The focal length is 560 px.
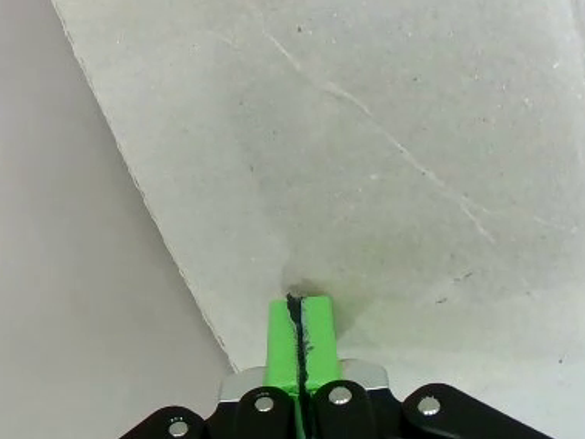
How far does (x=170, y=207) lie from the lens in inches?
6.09

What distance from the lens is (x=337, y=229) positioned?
14.3cm

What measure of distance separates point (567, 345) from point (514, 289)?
1.04 inches

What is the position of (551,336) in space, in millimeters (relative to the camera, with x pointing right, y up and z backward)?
(72, -33, -143)

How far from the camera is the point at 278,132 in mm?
134

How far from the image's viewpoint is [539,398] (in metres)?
0.154

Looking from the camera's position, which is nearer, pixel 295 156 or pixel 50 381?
pixel 295 156

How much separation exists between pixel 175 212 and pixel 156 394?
0.454 feet

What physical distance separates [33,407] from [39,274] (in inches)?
3.46

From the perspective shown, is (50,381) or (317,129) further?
(50,381)

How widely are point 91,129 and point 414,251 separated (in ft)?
0.423

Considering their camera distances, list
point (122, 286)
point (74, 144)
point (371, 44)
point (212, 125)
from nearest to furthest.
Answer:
point (371, 44)
point (212, 125)
point (74, 144)
point (122, 286)

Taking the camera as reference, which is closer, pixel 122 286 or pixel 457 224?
pixel 457 224

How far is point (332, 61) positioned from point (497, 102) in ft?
0.126

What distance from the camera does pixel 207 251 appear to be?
0.520ft

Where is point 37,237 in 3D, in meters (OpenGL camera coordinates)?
(-0.107, -0.009, -0.219)

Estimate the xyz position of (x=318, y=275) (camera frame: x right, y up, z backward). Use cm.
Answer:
(0.7, -1.5, -15.1)

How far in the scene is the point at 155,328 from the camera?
0.240m

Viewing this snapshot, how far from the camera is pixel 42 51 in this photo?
0.186 m

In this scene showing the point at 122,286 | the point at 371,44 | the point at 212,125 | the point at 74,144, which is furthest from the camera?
the point at 122,286

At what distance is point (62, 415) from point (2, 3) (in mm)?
204

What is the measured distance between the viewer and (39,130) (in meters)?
0.199

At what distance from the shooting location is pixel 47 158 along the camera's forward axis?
20.4 cm
